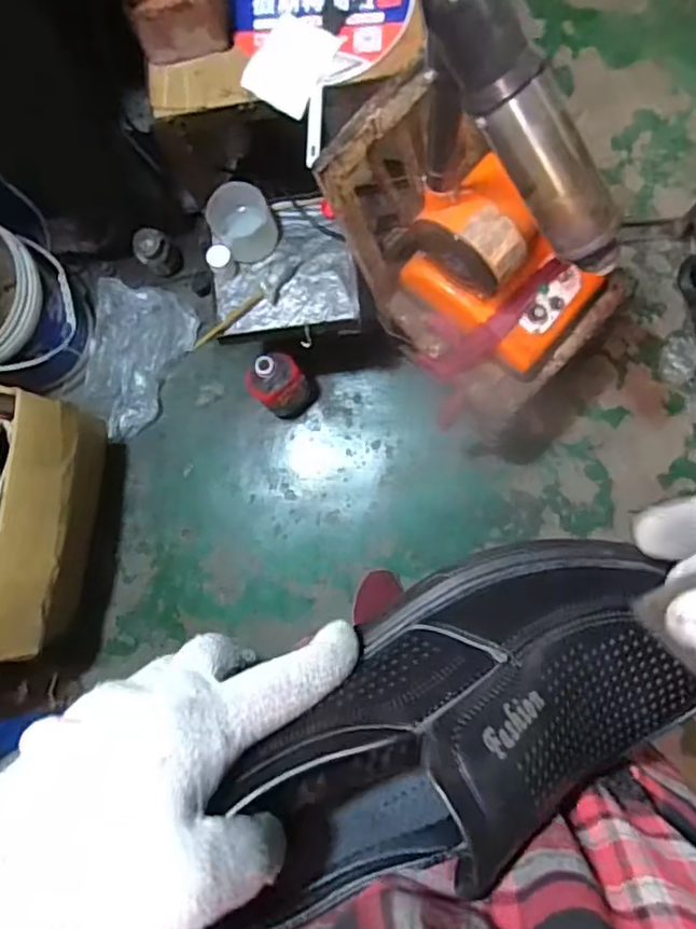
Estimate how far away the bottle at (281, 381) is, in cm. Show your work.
Opposite edges: (255, 359), (305, 410)
Physical span ≈ 13.0 cm
Apparent span = √((305 - 255)² + (410 - 359)²) = 71 px
Focal length ≈ 640 px
Depth = focal length · physical span / apparent span = 640 · 13.0 / 71 = 117.2 cm
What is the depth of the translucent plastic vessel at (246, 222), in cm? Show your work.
Opposite edges: (223, 184), (261, 261)
Physical span ≈ 13.7 cm
Apparent span = √((261 - 223)² + (261 - 184)²) = 86 px
Depth = focal length · physical span / apparent span = 640 · 13.7 / 86 = 102.0 cm
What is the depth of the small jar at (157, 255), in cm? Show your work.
Opposite edges: (133, 253), (181, 253)
Physical span ≈ 9.5 cm
Apparent span = 181 - 133 = 48 px
Depth = focal length · physical span / apparent span = 640 · 9.5 / 48 = 126.7 cm
